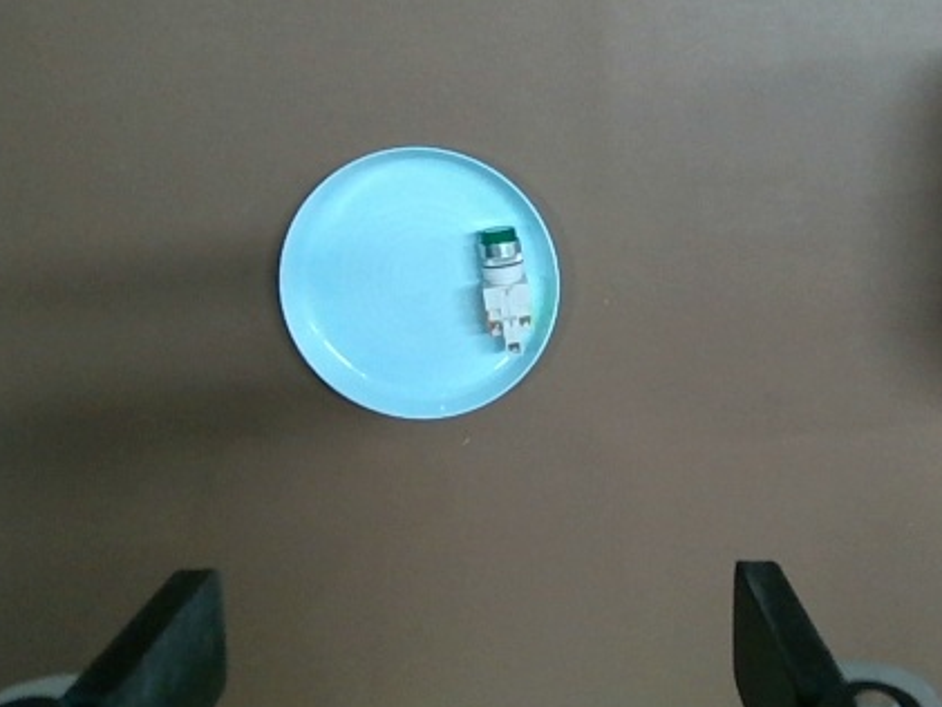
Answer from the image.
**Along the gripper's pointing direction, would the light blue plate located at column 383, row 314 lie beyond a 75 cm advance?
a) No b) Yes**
a

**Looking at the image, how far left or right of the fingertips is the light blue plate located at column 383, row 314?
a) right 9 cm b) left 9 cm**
b

